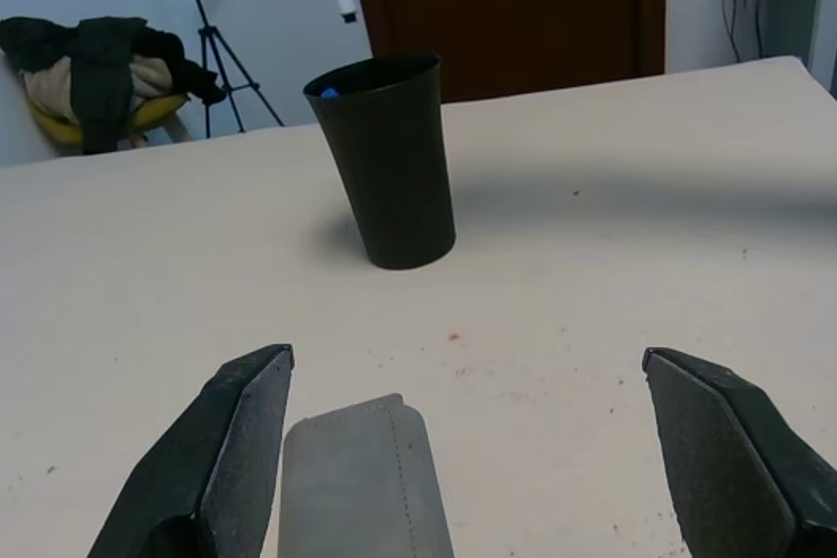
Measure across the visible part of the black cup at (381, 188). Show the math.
Physical span ≈ 13.0 cm
Endpoints: (371, 59), (388, 268)
Apparent span = sqrt((388 - 371)^2 + (268 - 59)^2) = 210 px
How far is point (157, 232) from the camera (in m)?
0.54
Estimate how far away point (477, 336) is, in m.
0.32
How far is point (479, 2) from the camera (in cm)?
184.7
